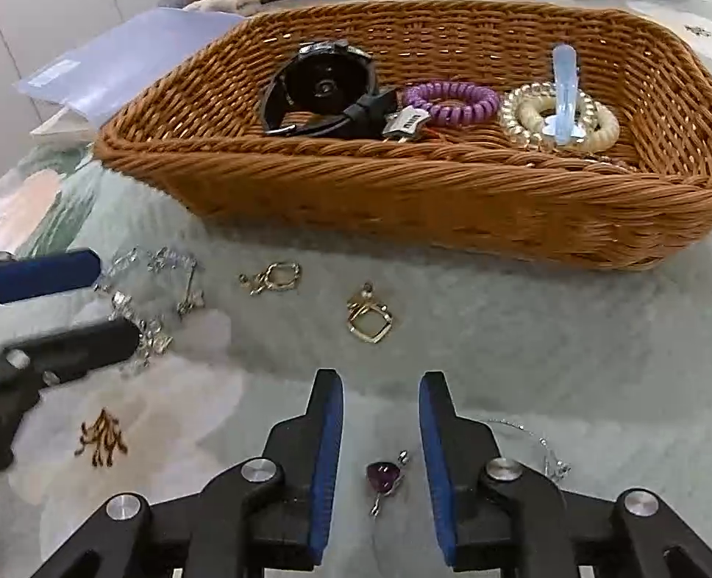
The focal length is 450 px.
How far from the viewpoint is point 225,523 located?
0.213 feet

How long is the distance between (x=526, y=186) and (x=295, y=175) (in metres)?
0.071

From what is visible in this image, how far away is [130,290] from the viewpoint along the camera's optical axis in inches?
8.24

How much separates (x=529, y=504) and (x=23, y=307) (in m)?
0.278

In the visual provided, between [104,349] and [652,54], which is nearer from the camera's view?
[104,349]

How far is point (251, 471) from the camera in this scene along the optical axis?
0.257ft

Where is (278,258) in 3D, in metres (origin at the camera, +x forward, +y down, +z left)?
(0.201, -0.014, 0.035)

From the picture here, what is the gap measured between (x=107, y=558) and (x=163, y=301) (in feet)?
0.523

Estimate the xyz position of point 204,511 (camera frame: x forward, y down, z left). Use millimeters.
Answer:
(66, 37, 26)

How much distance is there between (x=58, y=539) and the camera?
0.128m

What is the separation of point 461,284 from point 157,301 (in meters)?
0.138

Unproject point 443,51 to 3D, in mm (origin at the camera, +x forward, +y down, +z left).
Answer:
(251, -149, -54)

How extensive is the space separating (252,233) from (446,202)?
107mm

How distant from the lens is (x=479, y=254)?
0.181m

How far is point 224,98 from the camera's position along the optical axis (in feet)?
0.849

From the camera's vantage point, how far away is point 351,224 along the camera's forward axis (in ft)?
0.615

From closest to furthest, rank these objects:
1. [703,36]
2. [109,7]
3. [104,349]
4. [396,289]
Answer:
[104,349] < [396,289] < [703,36] < [109,7]

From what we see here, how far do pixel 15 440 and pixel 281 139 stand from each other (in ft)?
0.603

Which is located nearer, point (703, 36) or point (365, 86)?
point (365, 86)

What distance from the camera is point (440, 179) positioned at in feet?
0.407

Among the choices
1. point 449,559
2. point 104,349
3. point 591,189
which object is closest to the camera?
point 449,559

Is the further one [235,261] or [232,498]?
[235,261]

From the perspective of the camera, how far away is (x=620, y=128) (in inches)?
8.08
